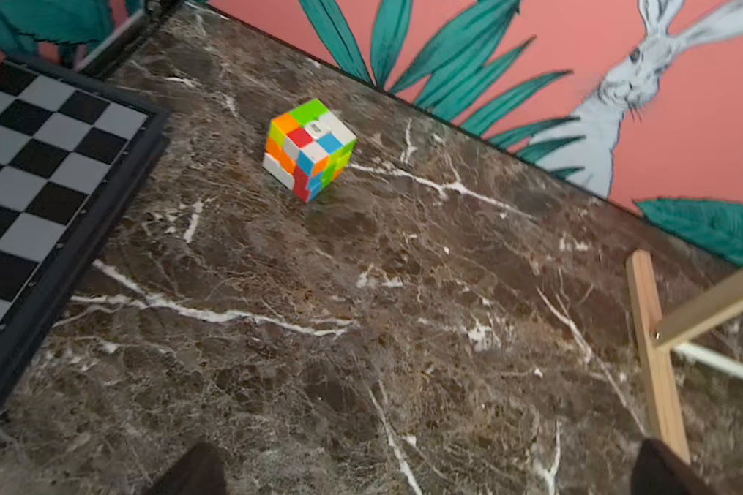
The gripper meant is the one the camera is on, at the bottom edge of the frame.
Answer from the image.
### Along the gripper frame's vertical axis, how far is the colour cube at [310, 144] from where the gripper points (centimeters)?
7.4 centimeters down.

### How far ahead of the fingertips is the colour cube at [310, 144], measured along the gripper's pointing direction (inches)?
Approximately 13.2 inches.

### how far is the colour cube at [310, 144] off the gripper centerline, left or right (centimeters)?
9.7 centimeters to the left.

